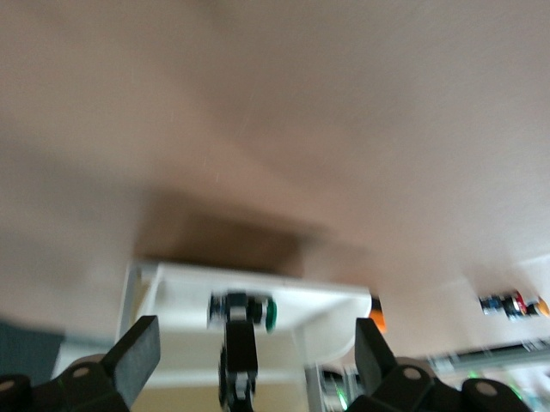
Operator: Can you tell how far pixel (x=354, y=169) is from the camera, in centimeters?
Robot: Roughly 34.0 centimeters.
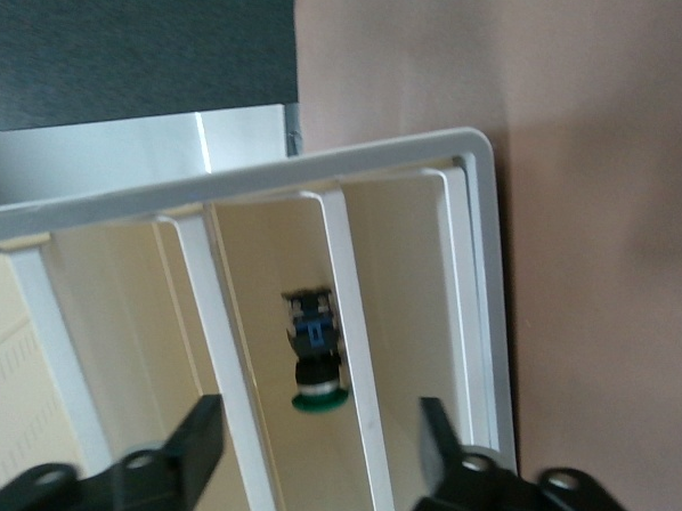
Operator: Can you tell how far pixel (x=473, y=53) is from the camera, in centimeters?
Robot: Roughly 24.1 centimeters.
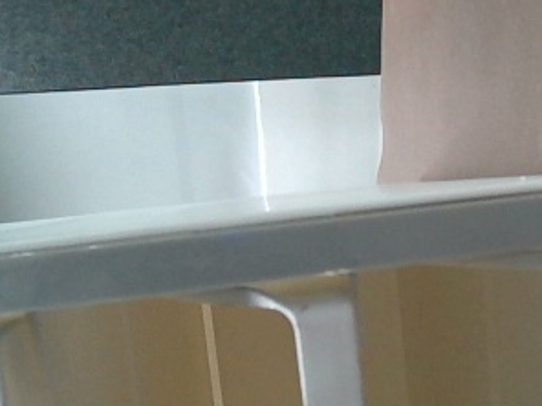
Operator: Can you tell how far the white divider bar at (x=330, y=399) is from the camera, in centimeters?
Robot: Roughly 13.5 centimeters.
